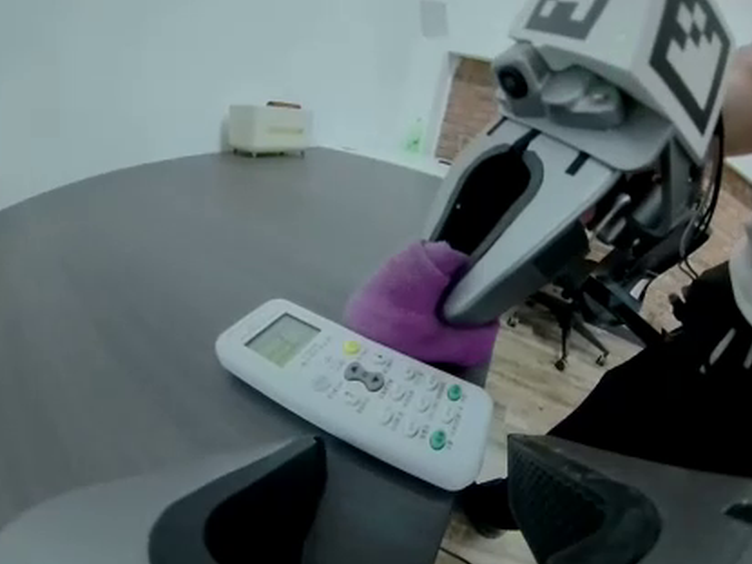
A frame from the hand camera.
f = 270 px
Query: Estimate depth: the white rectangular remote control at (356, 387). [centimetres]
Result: 12 centimetres.
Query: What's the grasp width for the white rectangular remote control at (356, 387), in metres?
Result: 0.04 metres.
